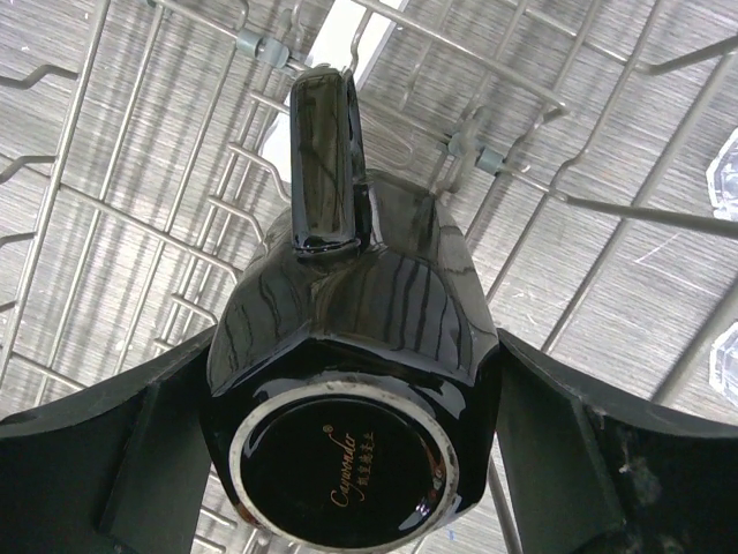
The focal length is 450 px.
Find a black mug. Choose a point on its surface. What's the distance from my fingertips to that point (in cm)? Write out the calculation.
Where the fingertips would meet: at (356, 336), depth ~ 14.9 cm
Black mug: at (349, 414), depth ~ 8.6 cm
Ahead = object depth - fingertip depth = 8.6 - 14.9 = -6.3 cm
Right of the fingertips ~ 0.0 cm
Down from the fingertips ~ 0.7 cm
Distance = sqrt(ahead**2 + right**2 + down**2) = sqrt((-6.3)**2 + 0.0**2 + 0.7**2) = 6.3 cm
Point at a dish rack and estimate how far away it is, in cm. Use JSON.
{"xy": [536, 161], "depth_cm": 25.3}
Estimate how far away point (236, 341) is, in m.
0.092
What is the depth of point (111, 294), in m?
0.290
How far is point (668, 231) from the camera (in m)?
0.258
